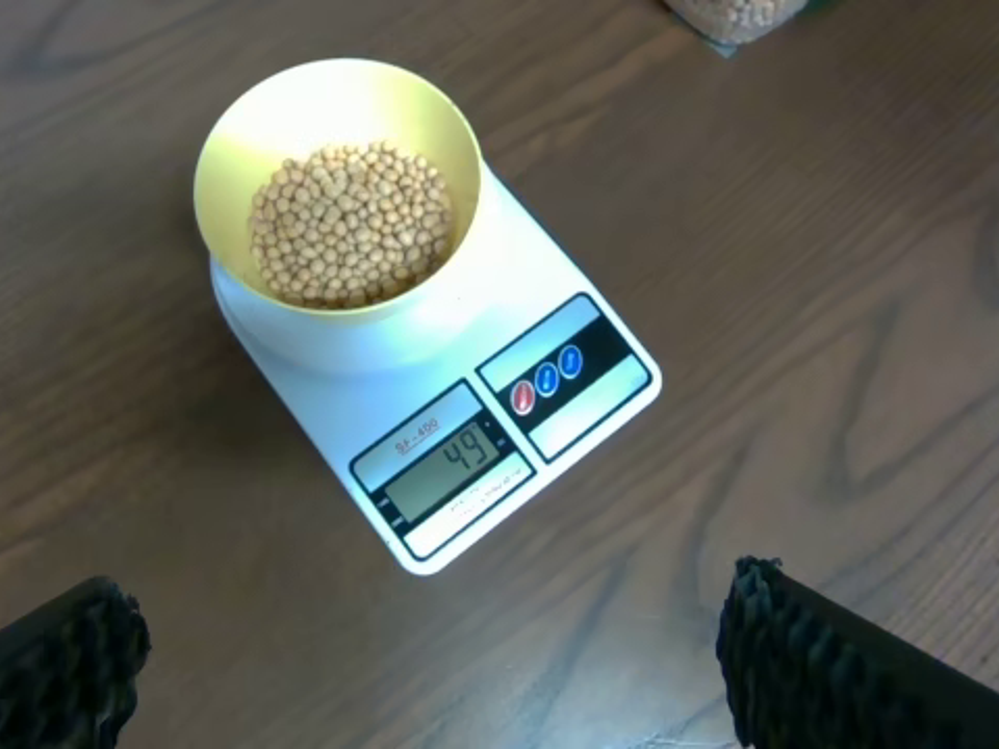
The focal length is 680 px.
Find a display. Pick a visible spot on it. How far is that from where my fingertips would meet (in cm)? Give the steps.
Where the fingertips would meet: at (423, 614), depth ≈ 9.5 cm
Display: at (465, 454), depth ≈ 30.8 cm
Ahead = object depth − fingertip depth = 30.8 − 9.5 = 21.3 cm
Right of the fingertips ≈ 1.7 cm
Down from the fingertips ≈ 0.2 cm
Total distance = √(ahead² + right² + down²) = √(21.3² + 1.7² + 0.2²) = 21.4 cm
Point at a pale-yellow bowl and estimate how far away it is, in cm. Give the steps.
Position in the image: (336, 102)
Edges: (196, 180), (477, 198)
Size in pixels = √((477 − 196)² + (198 − 180)²) = 282 px
Physical size ≈ 11.8 cm
Depth = focal length × physical size / size in pixels = 680 × 11.8 / 282 = 28.5 cm
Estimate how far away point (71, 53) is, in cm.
40.1
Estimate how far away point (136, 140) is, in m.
0.382
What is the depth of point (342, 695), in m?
0.296
